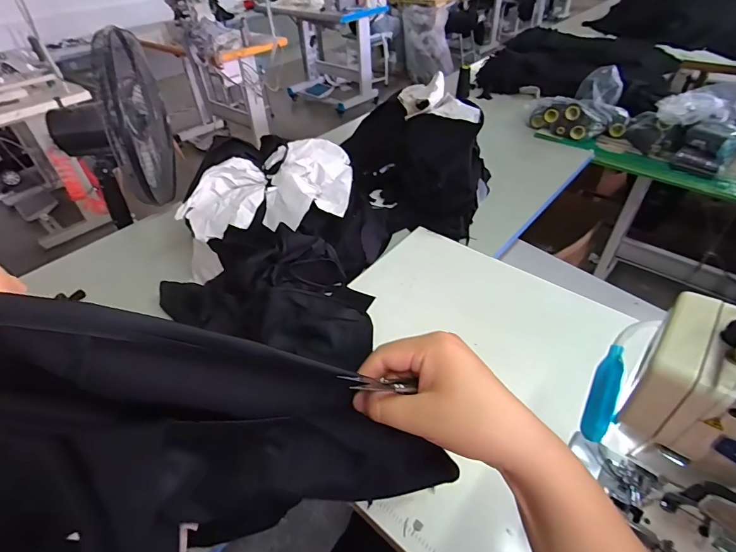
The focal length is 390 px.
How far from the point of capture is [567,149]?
4.277ft

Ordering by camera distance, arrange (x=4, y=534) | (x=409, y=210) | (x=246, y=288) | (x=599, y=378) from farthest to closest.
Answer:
(x=409, y=210)
(x=246, y=288)
(x=4, y=534)
(x=599, y=378)

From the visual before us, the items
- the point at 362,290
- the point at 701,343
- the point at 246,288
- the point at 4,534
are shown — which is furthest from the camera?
the point at 362,290

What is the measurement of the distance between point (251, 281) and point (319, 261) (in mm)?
136

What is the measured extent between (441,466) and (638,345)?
19.8 cm

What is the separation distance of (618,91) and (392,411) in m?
1.468

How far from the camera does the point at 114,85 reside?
0.819 metres

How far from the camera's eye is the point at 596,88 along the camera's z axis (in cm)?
130.4

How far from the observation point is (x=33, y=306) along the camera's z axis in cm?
16.6

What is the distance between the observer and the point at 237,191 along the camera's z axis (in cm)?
83.3

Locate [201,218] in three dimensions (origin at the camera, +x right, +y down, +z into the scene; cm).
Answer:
(-34.8, -12.0, 82.7)

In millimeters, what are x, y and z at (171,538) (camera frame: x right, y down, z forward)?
(-144, 193, 290)

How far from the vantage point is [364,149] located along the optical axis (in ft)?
3.718

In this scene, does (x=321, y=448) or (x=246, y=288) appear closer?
(x=321, y=448)

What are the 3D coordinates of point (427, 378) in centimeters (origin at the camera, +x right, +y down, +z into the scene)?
(3.9, 6.7, 26.0)

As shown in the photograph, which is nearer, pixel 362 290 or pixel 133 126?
pixel 362 290

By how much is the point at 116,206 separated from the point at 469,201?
3.117 ft

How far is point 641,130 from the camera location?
1.252 metres

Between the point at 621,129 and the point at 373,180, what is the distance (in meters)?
0.879

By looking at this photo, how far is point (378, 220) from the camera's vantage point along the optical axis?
94.0cm

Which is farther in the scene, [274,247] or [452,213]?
[452,213]

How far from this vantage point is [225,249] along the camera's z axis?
85.5 cm

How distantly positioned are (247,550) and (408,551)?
973 mm
